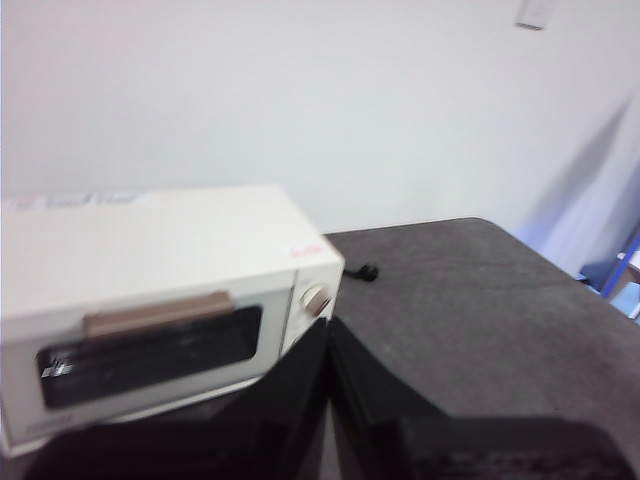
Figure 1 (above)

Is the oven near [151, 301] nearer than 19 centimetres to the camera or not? no
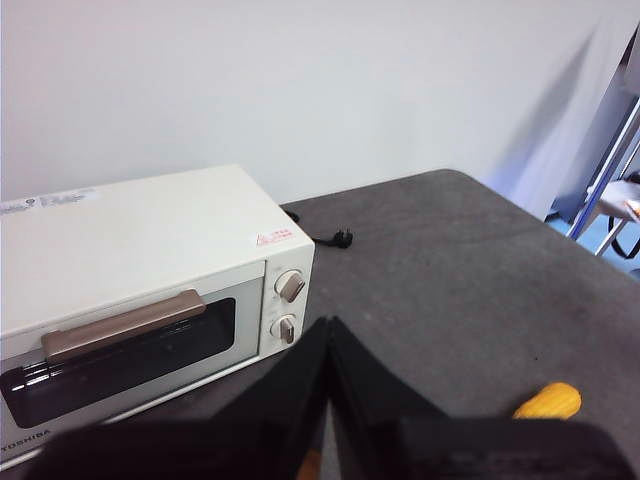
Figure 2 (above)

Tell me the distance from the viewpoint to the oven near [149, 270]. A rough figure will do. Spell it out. forty-five centimetres
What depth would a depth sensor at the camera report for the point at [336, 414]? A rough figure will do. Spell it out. eleven centimetres
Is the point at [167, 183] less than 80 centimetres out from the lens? yes
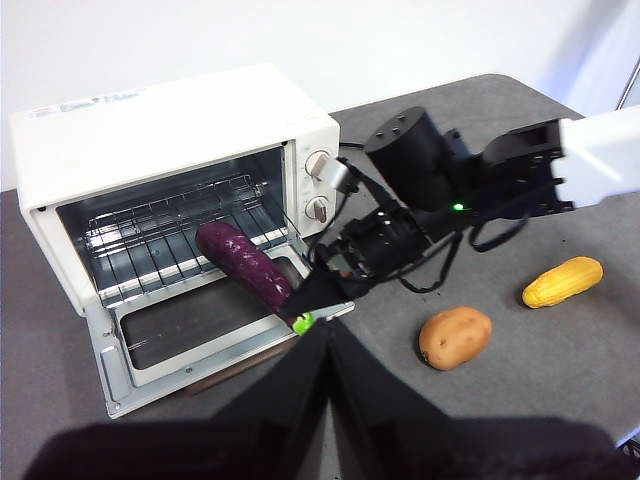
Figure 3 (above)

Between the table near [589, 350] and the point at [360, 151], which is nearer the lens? the table near [589, 350]
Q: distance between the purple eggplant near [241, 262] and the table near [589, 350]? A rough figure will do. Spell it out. forty-five centimetres
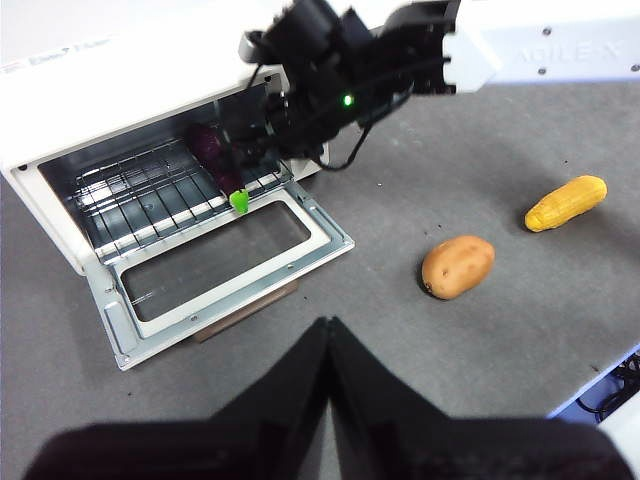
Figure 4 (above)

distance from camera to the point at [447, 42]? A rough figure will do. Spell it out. thirty-five centimetres
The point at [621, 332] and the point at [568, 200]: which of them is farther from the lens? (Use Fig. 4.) the point at [568, 200]
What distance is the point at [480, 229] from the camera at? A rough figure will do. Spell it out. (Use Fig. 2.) ninety-eight centimetres
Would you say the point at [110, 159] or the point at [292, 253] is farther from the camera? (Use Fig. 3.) the point at [292, 253]
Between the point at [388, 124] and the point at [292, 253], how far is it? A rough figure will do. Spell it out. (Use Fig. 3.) twenty-eight centimetres
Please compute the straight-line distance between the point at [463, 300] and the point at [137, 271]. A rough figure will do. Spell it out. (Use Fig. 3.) forty-four centimetres
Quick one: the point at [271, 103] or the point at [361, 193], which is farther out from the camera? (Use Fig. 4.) the point at [361, 193]
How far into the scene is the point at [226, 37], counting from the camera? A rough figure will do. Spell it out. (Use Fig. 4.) fifty-six centimetres
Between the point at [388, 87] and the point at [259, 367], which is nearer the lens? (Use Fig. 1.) the point at [259, 367]
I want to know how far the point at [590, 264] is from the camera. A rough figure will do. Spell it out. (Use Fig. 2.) ninety-three centimetres
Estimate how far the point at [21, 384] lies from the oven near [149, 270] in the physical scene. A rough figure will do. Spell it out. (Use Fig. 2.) fifteen centimetres
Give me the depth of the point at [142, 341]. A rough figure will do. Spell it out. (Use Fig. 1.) fifty centimetres
